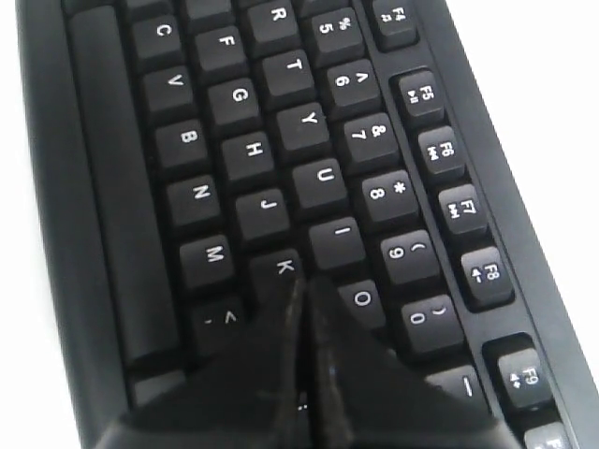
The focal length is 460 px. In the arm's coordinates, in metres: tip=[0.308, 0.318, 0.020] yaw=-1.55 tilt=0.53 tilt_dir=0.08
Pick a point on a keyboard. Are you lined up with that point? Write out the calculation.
Keyboard: at (234, 149)
Spot straight below the gripper: (304, 331)
Gap right in the picture ≈ -0.023 m
Gap up in the picture ≈ 0.054 m
Picture right, in the arm's axes = (cos(yaw), sin(yaw)) = (cos(-1.55), sin(-1.55)) = (0.021, -1.000)
Picture up, in the arm's axes = (-sin(yaw), cos(yaw)) = (1.000, 0.021)
Move = gap right × picture right + gap up × picture up = -0.023 × (0.021, -1.000) + 0.054 × (1.000, 0.021) = (0.054, 0.024) m
Goal = tip + move = (0.308, 0.318) + (0.054, 0.024) = (0.362, 0.342) m
Length of the move = √(0.054² + 0.024²) = 0.059 m
Lined up (within 0.02 m)? 0.059 ≥ 0.02, so no
